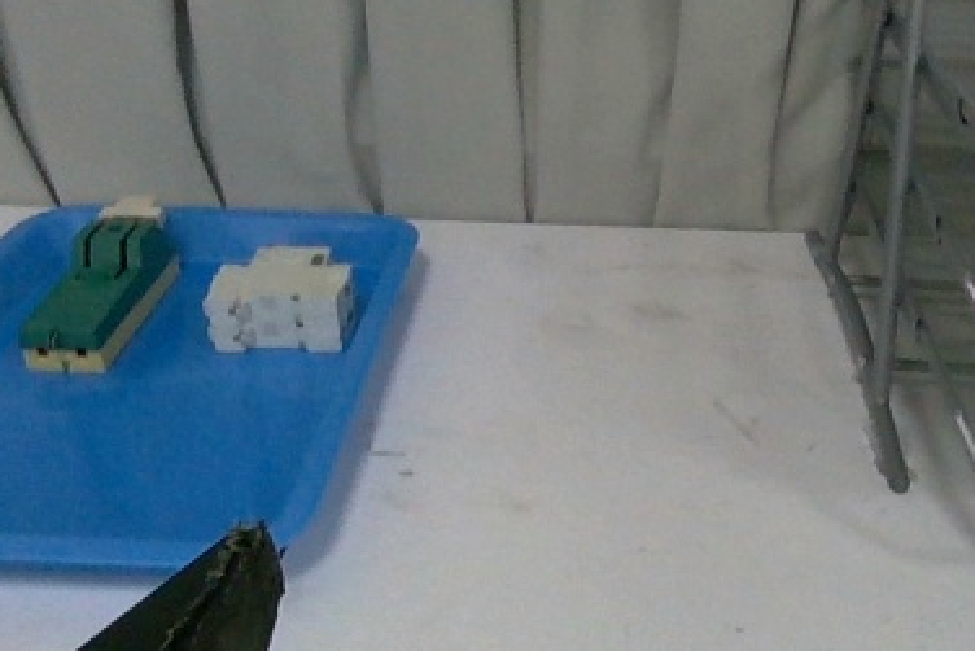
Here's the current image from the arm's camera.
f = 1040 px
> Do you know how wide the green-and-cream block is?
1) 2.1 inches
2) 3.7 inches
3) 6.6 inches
1
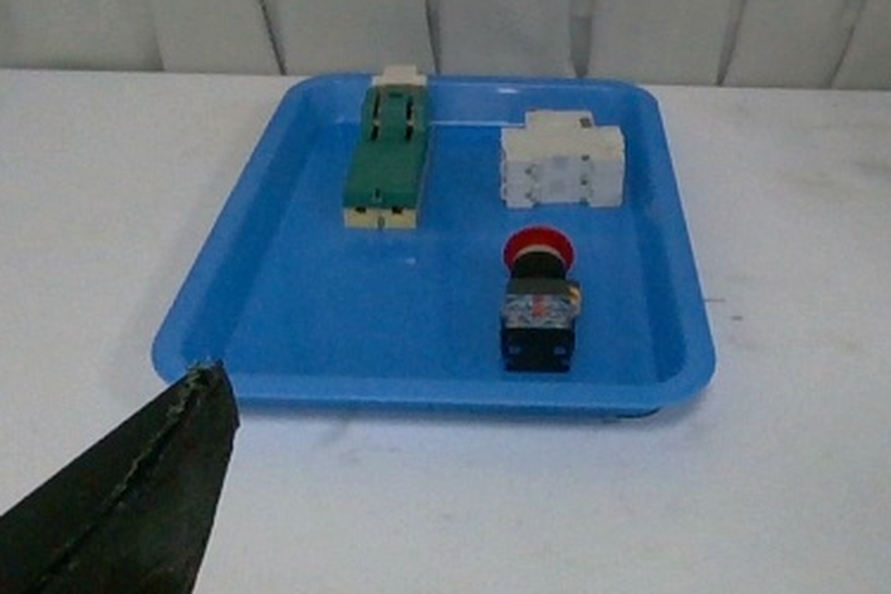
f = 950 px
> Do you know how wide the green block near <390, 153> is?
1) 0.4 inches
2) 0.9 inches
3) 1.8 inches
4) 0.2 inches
3
